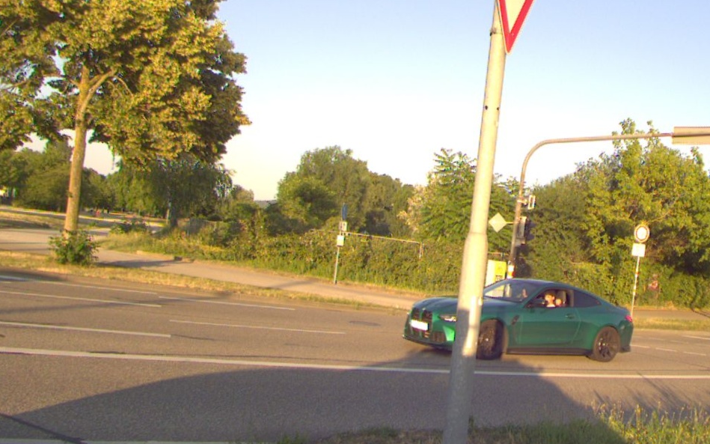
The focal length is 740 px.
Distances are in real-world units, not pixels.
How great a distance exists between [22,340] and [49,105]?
1452 centimetres

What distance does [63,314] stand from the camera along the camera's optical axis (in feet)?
41.3

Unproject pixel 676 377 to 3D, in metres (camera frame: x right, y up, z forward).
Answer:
(5.56, -2.60, 11.98)

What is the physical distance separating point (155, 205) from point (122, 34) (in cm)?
3466

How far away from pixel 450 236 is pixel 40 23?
18.0 metres

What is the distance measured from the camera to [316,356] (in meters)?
10.7

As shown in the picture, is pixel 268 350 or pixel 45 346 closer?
pixel 45 346

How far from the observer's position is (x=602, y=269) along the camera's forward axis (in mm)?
33340

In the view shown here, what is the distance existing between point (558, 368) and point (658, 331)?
1344 centimetres

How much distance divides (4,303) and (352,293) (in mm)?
13015

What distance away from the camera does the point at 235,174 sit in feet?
179

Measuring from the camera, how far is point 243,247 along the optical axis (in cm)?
3373

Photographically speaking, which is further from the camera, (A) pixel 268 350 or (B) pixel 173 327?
(B) pixel 173 327

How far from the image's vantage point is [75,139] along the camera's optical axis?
22.3 metres

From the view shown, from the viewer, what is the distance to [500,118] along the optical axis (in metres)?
4.84

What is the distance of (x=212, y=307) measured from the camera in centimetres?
1658

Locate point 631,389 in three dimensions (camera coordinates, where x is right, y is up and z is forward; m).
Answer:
(3.99, -2.33, 10.09)

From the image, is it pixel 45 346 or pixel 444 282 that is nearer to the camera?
pixel 45 346

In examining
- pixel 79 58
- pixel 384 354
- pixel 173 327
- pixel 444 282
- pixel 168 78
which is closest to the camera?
pixel 384 354

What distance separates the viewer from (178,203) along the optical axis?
168 feet

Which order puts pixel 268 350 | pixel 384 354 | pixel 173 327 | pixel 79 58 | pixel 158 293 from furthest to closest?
1. pixel 79 58
2. pixel 158 293
3. pixel 173 327
4. pixel 384 354
5. pixel 268 350

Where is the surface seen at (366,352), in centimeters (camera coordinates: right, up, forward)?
(20, -199, 1177)

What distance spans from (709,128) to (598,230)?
45.7 feet
